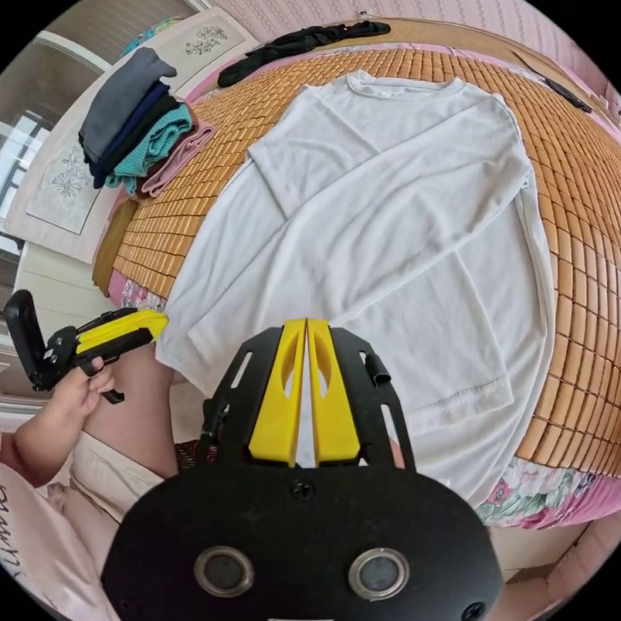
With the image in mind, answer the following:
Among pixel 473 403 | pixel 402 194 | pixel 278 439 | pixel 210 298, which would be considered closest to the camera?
pixel 278 439

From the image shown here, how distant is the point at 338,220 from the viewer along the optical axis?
237mm

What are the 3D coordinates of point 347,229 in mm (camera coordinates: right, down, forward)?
(41, -89, 231)

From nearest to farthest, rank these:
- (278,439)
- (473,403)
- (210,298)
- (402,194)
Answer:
(278,439) → (473,403) → (402,194) → (210,298)

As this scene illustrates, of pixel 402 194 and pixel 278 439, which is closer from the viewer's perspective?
pixel 278 439

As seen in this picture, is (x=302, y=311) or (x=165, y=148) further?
(x=165, y=148)

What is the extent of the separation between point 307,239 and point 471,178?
0.700ft

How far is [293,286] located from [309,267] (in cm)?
2.7

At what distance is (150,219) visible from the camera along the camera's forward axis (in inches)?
17.25

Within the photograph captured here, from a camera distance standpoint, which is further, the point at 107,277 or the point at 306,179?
the point at 107,277

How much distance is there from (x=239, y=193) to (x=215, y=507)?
0.375 meters

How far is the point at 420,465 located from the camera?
15.5 cm

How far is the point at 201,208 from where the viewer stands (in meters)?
0.345

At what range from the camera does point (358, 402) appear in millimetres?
71

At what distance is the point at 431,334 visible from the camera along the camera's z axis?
0.584ft

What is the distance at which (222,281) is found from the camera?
0.922 ft

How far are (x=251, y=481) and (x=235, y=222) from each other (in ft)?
1.059

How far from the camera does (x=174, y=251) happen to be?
0.349 meters

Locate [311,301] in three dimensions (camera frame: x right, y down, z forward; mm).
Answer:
(1, -9, 228)

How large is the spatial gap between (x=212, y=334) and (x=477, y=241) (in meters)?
0.328

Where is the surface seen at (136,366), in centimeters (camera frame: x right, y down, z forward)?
(-34.7, 10.8, 34.1)

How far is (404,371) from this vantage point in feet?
0.587

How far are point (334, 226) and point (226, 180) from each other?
0.254 m
